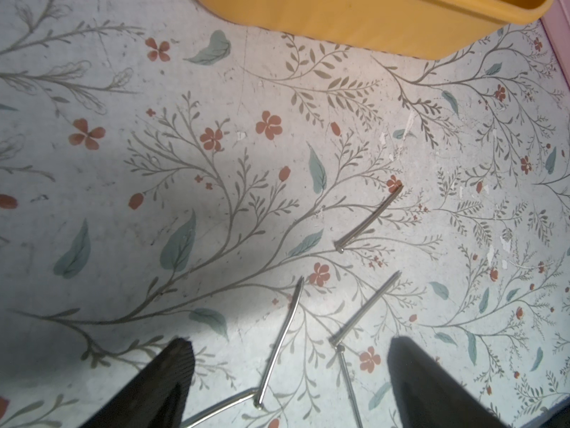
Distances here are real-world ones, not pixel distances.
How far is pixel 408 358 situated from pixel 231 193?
10.9cm

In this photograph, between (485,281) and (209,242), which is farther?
(485,281)

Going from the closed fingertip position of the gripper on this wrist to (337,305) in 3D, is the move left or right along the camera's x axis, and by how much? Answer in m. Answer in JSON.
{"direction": "right", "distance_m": 0.035}

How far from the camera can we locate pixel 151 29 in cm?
12.6

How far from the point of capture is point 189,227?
132mm

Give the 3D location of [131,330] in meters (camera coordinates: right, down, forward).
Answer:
(-0.077, 0.055, 0.122)

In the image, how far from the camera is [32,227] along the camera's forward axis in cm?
10.9

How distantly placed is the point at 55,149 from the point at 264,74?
0.371 feet

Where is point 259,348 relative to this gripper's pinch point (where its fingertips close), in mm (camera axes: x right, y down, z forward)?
(-16, 25, 49)

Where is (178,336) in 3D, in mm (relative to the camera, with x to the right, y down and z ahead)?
(-57, 61, 129)

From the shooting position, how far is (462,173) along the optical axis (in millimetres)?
209

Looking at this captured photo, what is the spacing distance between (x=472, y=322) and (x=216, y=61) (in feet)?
0.914

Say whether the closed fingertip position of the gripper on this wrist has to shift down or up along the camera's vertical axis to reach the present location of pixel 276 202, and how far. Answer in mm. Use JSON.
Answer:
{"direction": "up", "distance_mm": 57}

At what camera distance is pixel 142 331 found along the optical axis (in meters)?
0.124

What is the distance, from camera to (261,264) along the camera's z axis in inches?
5.72

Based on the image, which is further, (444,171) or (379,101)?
(444,171)

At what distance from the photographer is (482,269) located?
0.217 m

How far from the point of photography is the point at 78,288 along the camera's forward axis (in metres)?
0.115

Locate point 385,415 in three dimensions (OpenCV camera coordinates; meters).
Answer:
(0.074, 0.139, 0.177)

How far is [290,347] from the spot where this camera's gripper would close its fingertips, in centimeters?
6.2

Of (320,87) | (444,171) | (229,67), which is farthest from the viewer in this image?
(444,171)

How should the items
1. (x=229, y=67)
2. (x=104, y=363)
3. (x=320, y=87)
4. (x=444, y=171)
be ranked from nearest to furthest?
(x=104, y=363)
(x=229, y=67)
(x=320, y=87)
(x=444, y=171)

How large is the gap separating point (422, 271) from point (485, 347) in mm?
106

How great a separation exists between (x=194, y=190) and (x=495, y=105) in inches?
11.06

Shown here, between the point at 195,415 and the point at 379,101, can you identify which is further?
the point at 379,101

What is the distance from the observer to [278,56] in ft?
0.495

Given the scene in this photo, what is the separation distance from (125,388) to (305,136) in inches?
5.57
